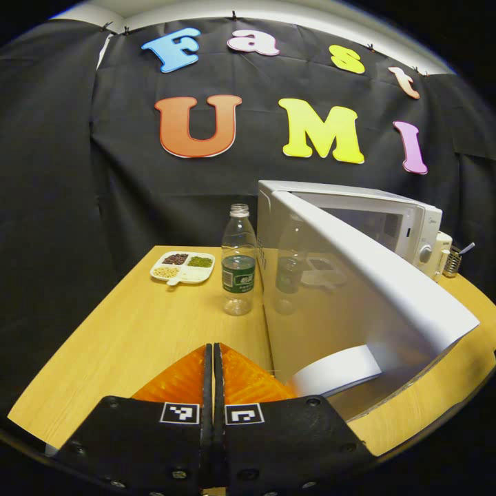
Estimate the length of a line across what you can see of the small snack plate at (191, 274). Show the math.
Physical size ≈ 15.6 cm
Edges: (151, 267), (213, 267)
Size in pixels = 213 − 151 = 62 px
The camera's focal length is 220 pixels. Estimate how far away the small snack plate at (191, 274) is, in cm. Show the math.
Distance = focal length × physical size / size in pixels = 220 × 15.6 / 62 = 55.4 cm
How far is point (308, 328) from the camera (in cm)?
16.5
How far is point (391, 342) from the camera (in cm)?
6.5
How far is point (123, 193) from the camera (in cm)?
69.1
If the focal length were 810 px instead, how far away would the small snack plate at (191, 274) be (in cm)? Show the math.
Distance = focal length × physical size / size in pixels = 810 × 15.6 / 62 = 203.8 cm
